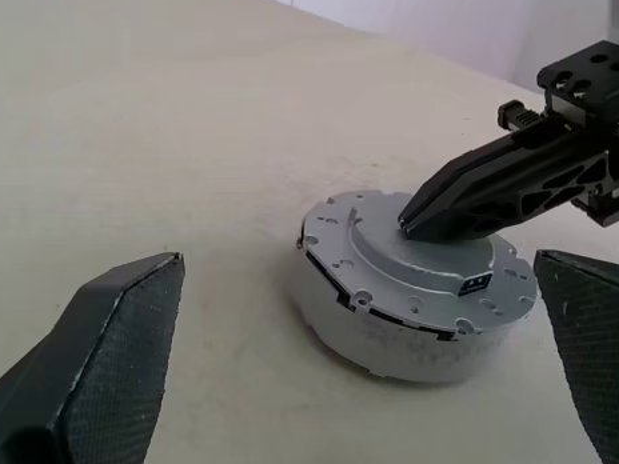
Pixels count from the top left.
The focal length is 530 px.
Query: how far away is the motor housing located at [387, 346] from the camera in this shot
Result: 18.3 centimeters.
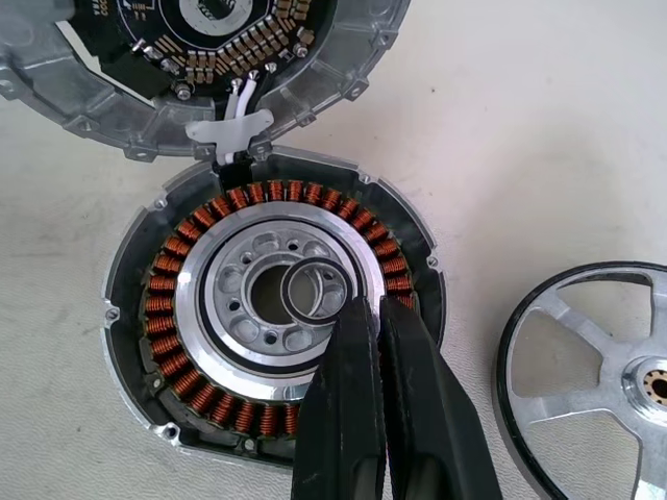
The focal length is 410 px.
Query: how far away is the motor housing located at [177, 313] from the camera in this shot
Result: 10.9 centimeters.
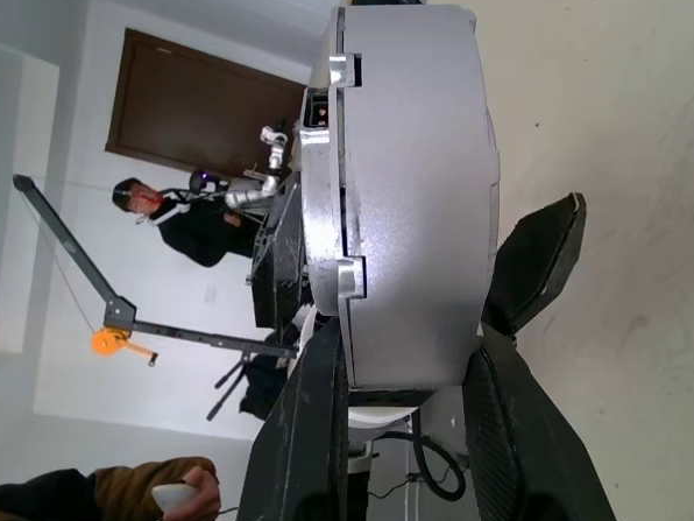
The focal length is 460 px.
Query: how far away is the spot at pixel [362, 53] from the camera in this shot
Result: 8.1 centimeters.
